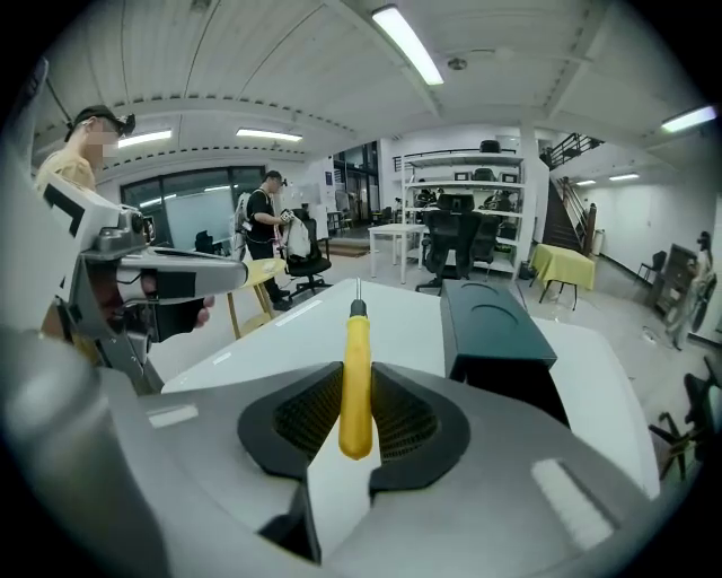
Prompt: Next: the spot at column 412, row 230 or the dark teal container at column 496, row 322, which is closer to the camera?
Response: the dark teal container at column 496, row 322

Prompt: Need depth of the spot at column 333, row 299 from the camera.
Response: 0.48 meters

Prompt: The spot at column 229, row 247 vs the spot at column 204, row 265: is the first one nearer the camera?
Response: no

